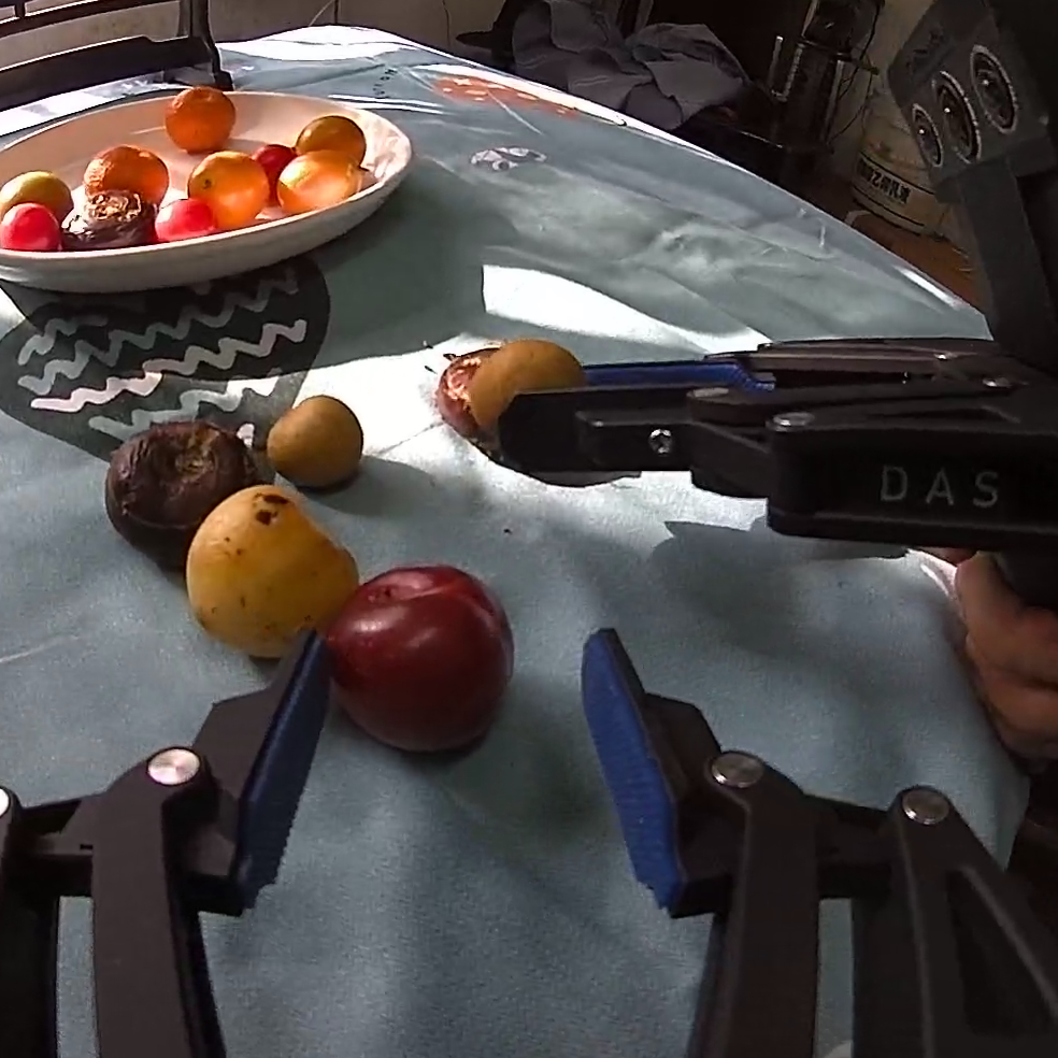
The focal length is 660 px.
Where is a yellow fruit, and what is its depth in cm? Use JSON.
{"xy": [266, 574], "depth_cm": 13.2}
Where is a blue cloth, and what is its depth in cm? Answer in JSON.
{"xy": [481, 914], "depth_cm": 11.1}
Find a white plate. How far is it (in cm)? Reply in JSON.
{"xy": [277, 118], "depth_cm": 38.8}
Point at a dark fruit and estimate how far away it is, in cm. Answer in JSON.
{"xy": [170, 473], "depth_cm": 15.9}
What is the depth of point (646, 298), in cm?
28.7
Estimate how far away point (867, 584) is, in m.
0.171
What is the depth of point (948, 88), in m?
0.099
